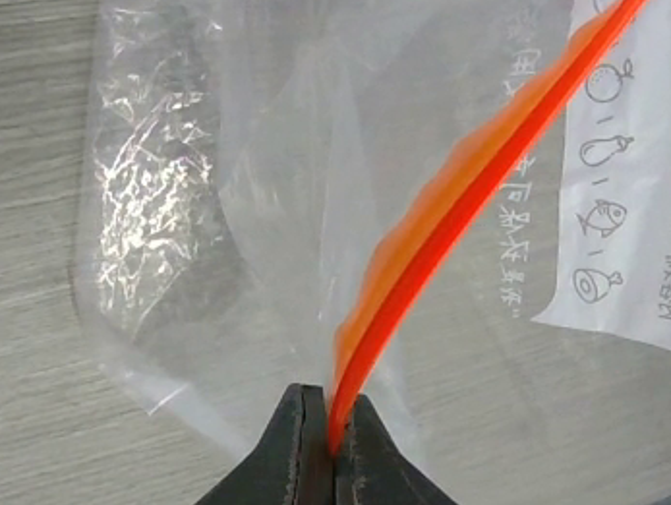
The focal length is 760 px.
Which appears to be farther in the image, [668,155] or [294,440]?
[668,155]

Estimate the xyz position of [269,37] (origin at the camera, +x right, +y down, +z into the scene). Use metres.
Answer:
(-0.025, -0.082, 0.301)

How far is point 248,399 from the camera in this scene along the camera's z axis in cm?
34.3

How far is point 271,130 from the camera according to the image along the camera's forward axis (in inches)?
12.26

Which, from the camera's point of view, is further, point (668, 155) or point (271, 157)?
point (668, 155)

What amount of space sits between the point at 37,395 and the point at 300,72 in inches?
6.59

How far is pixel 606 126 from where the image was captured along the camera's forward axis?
37.6cm

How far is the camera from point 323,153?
0.323 meters

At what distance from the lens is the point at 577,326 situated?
1.345 feet

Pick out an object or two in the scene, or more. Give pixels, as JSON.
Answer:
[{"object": "orange-red zipper", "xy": [499, 134]}]

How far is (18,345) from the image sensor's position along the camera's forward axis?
29.6 cm

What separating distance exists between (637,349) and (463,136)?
0.183 metres

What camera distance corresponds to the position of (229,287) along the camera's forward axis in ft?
1.062

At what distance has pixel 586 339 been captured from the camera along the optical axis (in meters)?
0.416

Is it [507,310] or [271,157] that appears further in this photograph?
[507,310]

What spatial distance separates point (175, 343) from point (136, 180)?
71mm

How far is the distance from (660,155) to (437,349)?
0.509 ft

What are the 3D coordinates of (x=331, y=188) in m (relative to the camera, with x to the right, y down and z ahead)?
(-0.002, -0.027, 0.329)
